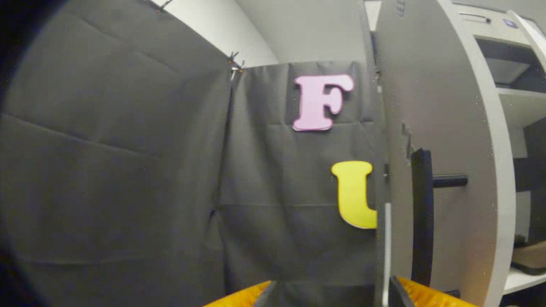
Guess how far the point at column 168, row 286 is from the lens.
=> 66.3 centimetres
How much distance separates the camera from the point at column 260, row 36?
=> 216.3 centimetres
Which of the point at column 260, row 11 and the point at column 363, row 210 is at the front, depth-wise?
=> the point at column 363, row 210
